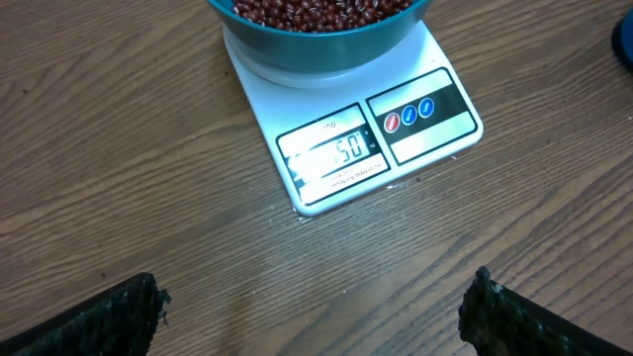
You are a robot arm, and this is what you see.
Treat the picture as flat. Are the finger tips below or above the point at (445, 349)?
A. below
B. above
B. above
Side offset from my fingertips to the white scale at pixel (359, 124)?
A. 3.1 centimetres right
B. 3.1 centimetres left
A. 3.1 centimetres right
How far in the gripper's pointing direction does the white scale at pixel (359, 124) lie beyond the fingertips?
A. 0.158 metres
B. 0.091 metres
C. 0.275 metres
A. 0.158 metres
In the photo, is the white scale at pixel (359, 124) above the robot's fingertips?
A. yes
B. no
A. yes
